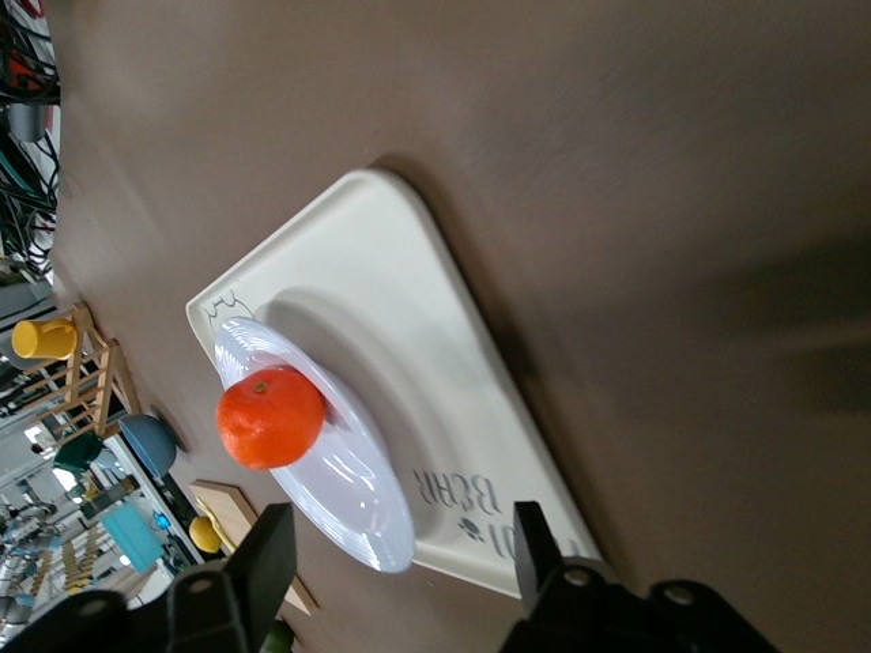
How far across, left or right, is the plate at (x=343, y=483) from the jaws? Tell me briefly.

Roughly 6.6cm left for the plate at (x=343, y=483).

How far must the fingertips go to be at the orange at (x=270, y=414)? Answer in a sentence.

The orange at (x=270, y=414) is 22.0cm away.

Approach-axis distance from fingertips to the plate at (x=343, y=483), please. Tell me briefly.

Still 26.3cm.

